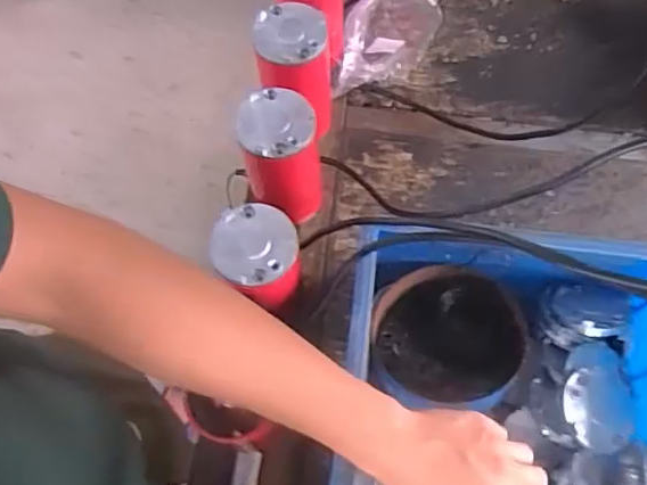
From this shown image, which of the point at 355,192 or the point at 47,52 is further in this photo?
the point at 47,52

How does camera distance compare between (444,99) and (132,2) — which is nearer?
(444,99)

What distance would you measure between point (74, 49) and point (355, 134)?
141.5cm

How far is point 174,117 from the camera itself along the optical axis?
1.814 m

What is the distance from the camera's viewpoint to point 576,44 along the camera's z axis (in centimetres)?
85.6

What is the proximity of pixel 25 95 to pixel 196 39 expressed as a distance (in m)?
0.510

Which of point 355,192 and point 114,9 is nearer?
point 355,192

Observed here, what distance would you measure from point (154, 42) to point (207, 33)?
0.526ft

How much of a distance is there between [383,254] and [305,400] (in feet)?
0.789

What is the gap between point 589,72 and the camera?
815mm

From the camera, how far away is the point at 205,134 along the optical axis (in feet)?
5.835

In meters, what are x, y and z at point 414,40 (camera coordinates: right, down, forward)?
(0.123, -0.274, 0.868)

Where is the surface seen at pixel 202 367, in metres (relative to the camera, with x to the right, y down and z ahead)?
(-0.077, 0.079, 0.411)

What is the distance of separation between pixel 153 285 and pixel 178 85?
1.596 metres

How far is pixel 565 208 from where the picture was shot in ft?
2.503

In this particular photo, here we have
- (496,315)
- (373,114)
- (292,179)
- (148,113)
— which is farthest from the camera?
(148,113)

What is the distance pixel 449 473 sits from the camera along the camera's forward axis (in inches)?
18.28

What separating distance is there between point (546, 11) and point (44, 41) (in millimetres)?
1604

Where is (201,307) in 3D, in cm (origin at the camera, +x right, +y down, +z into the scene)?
(-7.5, 4.0, 39.7)

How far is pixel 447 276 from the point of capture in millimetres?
648

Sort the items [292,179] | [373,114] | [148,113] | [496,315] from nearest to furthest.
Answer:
[496,315] → [292,179] → [373,114] → [148,113]

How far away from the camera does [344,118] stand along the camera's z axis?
0.815 meters

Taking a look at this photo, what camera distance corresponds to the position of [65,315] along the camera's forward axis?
0.379 metres
